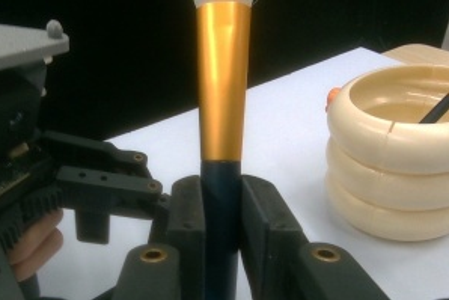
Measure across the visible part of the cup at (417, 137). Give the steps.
Physical span ≈ 12.8 cm
Edge pixels: (415, 240), (419, 66)
Span in the image = √((419 - 415)² + (240 - 66)²) = 174 px
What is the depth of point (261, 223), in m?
0.073
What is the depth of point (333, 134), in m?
0.226
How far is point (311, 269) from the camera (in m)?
0.062
